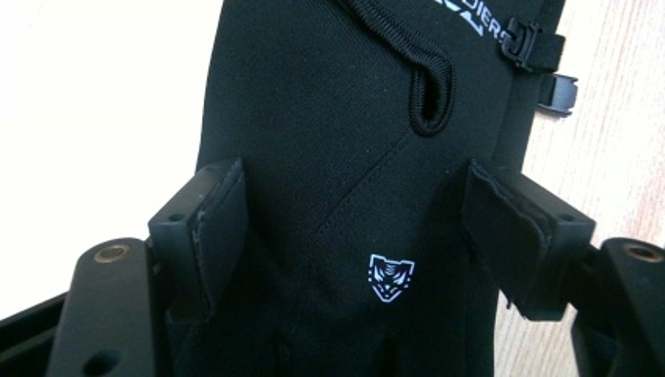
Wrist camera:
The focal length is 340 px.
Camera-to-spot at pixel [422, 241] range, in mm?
About 94 mm

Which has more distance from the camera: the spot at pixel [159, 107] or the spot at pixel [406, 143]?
The spot at pixel [159, 107]

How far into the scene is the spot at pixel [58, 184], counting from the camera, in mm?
About 107 mm

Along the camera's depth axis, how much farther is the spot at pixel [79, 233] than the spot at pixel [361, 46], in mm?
About 22 mm

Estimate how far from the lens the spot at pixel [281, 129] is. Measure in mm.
About 89 mm

